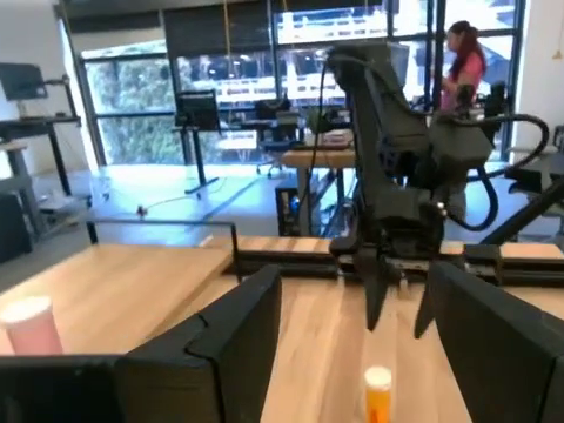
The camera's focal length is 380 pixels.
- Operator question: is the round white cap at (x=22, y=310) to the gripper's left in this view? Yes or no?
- Yes
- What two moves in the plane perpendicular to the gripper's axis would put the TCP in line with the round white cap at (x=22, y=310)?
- Left: 197 mm / down: 82 mm
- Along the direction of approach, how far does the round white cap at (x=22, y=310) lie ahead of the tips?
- 105 mm
